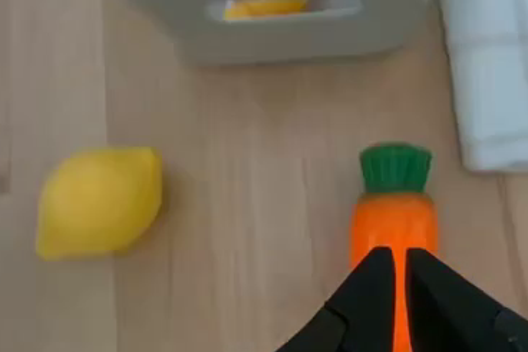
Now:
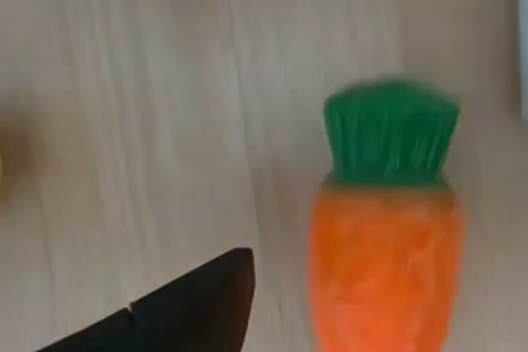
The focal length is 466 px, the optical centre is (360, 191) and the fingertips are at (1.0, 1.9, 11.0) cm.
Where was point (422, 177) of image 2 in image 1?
[414, 187]
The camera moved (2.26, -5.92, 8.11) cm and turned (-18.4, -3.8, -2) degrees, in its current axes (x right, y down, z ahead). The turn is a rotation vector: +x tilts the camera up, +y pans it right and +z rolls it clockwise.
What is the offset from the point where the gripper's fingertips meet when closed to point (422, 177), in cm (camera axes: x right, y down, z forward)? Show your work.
Same point in image 1: (414, 187)
Lens distortion: small
With the camera's turn undone = (414, 187) rotated by (18.4, 3.8, 2) degrees = (453, 33)
Shift in y = 33 - 177 = -144 px
Pixels from centre = 33 - 191 = -158 px
Depth = (focal length × move down - pixels from centre × move ahead) / shift = (466 × (-5.92) - (-158) × 8.11) / (-144) = (-2758.72 - (-1281.38)) / (-144) = -1477.34 / (-144) = 10.3 cm
Right of the camera = (x - centre x) × depth / focal length = (422 - 360) × 10.3 / 466 = 1.4 cm
Down from the camera = (y - centre y) × depth / focal length = (177 - 191) × 10.3 / 466 = -0.3 cm
From the fingertips = (right, down, depth) - fingertips = (1.4, -0.3, 10.3) - (1.0, 1.9, 11.0) = (0.4, -2.2, -0.7) cm
If I closed now, would that point be between the fingertips? no
